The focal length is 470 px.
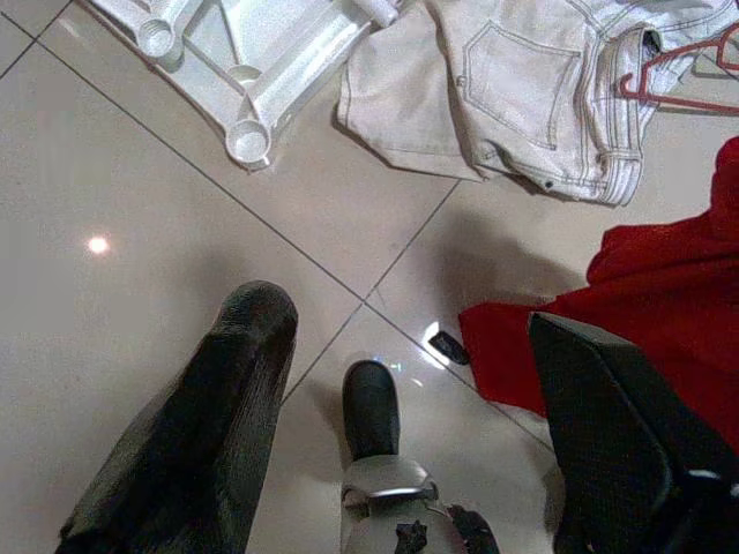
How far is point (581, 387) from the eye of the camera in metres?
0.081

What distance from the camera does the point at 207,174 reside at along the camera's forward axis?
62.8 cm

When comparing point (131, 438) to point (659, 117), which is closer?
point (131, 438)

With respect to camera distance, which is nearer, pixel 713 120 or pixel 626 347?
pixel 626 347

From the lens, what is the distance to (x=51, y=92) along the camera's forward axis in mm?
633

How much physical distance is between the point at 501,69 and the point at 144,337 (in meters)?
0.586

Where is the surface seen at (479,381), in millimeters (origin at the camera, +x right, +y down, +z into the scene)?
(144, 138, 613)

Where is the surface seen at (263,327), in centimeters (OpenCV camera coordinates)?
(-1.9, 0.9, 8.3)

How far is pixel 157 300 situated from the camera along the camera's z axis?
2.049 feet

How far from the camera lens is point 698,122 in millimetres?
644

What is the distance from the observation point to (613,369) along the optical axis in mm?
73

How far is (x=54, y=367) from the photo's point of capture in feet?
2.033

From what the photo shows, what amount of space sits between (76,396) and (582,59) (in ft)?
2.650

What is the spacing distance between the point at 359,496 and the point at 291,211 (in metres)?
0.413

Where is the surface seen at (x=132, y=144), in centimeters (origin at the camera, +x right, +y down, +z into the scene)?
(-32.1, -17.8, 62.8)

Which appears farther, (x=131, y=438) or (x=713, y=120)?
(x=713, y=120)

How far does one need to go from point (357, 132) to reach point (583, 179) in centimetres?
29.8

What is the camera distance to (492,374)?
1.981 feet

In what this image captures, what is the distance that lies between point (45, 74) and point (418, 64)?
505 millimetres

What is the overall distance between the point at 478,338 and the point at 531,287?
0.106m

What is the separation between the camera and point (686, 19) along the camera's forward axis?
60.8cm
